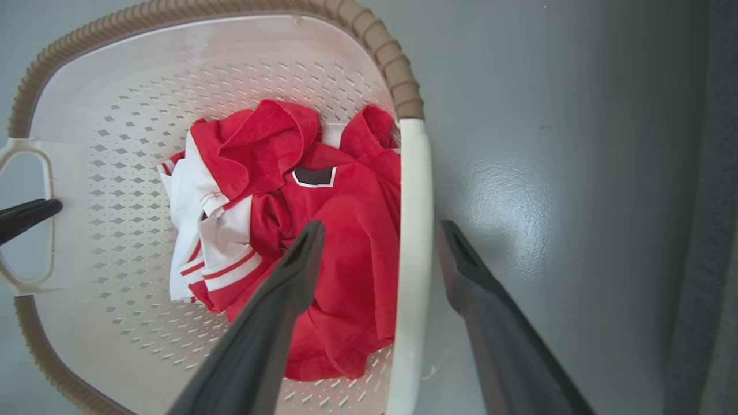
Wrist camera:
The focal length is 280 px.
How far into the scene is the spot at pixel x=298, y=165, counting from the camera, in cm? 21.8 cm
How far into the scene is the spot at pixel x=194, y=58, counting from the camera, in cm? 17.4 cm
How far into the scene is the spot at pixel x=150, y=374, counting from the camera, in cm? 18.2 cm
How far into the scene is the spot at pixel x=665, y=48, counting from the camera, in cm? 17.7 cm
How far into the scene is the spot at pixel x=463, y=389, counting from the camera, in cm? 22.8 cm
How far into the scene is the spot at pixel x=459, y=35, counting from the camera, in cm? 21.9 cm
